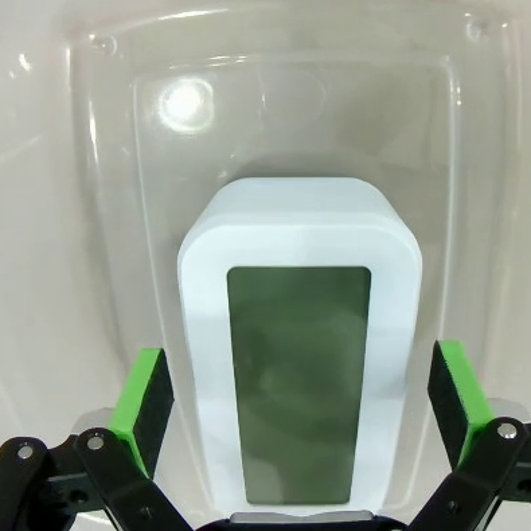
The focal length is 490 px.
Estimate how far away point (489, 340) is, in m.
0.19
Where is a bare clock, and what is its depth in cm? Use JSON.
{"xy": [301, 358], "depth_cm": 14.4}
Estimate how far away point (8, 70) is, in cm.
15.9
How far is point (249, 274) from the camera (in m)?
0.13
